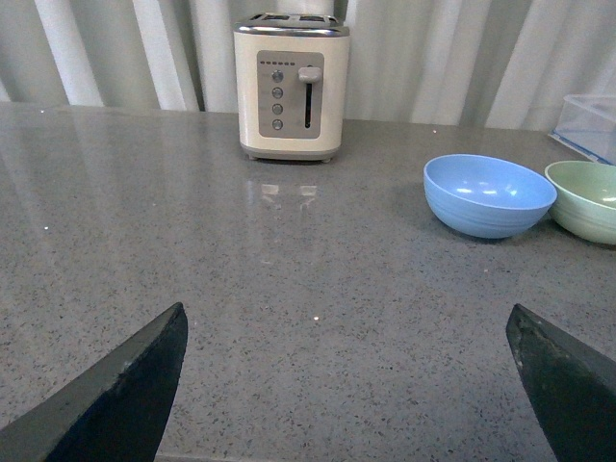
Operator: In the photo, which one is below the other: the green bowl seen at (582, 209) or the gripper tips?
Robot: the gripper tips
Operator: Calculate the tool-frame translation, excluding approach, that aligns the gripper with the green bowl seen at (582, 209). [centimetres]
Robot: 27.0 cm to the right, 9.9 cm down
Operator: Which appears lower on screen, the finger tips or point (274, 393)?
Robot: point (274, 393)
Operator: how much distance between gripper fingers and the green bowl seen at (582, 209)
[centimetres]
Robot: 39.4 cm
